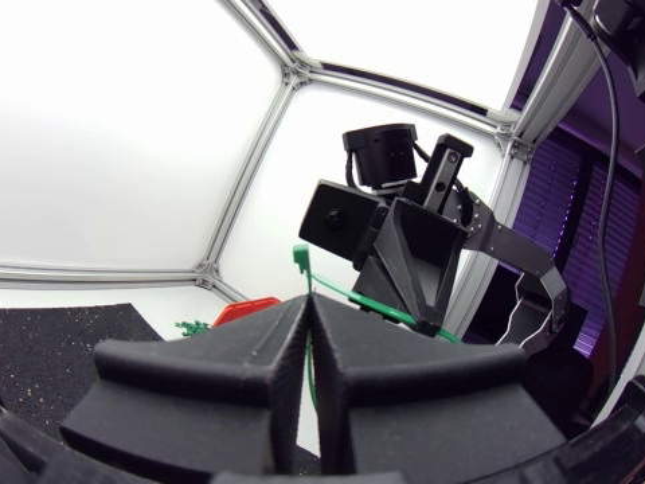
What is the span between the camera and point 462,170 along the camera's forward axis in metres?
0.743

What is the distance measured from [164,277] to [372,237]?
30.07 inches

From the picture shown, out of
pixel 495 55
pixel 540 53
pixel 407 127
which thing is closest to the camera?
pixel 407 127

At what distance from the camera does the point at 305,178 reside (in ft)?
2.921

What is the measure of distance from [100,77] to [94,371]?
53.2 cm

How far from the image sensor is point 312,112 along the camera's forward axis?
2.939 ft

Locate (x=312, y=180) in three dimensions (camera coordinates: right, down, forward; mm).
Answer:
(-29, -179, 883)

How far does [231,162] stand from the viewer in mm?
888

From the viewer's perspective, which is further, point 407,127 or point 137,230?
point 137,230

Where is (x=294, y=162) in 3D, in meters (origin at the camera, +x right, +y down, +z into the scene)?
(-0.083, -0.244, 0.906)

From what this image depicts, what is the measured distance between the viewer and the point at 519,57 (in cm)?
40.7

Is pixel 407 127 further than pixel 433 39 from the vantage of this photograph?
No

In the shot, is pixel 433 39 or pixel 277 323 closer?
pixel 277 323

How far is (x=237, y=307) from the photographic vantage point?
623 mm

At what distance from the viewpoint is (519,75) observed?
0.459m

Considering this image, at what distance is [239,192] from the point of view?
930 millimetres

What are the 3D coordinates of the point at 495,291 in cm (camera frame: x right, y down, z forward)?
(124.2, 37.1, 192.9)

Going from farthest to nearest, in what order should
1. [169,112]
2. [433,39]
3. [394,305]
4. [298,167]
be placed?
[298,167]
[169,112]
[433,39]
[394,305]

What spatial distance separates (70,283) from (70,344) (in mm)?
215

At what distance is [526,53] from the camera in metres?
0.384

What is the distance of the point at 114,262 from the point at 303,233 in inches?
26.39

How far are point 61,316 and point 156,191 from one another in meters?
0.399

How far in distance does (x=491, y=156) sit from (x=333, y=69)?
1.830 feet
